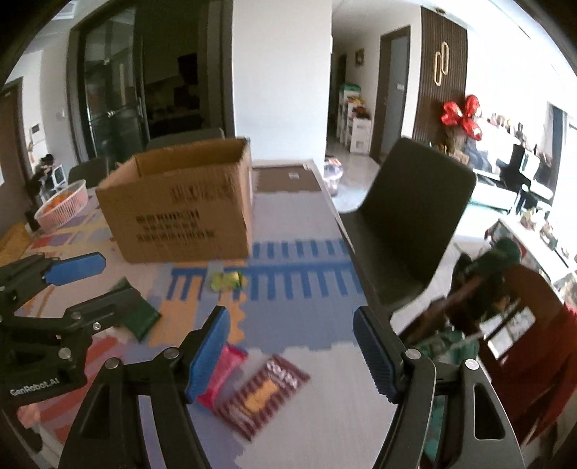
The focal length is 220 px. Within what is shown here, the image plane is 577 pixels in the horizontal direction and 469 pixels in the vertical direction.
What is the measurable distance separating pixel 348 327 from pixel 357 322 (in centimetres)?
15.3

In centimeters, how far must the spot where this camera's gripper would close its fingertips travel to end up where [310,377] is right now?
11.8

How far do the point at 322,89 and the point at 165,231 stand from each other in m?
1.315

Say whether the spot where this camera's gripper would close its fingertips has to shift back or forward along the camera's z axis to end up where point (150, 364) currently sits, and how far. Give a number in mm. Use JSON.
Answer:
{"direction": "back", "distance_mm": 67}

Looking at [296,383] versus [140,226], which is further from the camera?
[140,226]

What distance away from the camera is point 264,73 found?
40.13 inches

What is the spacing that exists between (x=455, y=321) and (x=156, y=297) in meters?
0.578

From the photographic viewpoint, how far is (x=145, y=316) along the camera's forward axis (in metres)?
0.226

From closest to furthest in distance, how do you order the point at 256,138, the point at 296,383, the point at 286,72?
the point at 296,383 → the point at 286,72 → the point at 256,138

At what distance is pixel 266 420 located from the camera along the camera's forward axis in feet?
0.511

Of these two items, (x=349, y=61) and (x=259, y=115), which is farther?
(x=349, y=61)

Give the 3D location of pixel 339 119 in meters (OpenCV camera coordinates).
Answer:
(0.866, -2.357, 3.504)

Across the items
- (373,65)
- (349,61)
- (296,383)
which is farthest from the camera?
(349,61)

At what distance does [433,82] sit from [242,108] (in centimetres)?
198.7

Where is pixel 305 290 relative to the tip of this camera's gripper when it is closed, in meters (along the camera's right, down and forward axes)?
(0.017, 0.019, 0.158)

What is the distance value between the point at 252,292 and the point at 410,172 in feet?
1.987

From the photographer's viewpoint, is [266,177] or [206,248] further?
[266,177]

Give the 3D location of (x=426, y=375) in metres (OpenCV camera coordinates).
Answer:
(0.046, 0.043, 0.057)

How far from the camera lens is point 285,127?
1.266 m

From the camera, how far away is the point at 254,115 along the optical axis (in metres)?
1.195

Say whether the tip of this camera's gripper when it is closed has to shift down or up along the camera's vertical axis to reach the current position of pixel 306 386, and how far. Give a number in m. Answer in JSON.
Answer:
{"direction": "down", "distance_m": 0.101}

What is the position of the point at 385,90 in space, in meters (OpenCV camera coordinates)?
(1.397, -2.360, 2.483)

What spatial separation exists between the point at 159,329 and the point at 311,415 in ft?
0.665

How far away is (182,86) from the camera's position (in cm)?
241.3

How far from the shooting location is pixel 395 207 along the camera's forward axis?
0.656 meters

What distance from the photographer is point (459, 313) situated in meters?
0.371

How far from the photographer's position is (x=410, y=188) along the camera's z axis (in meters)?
0.595
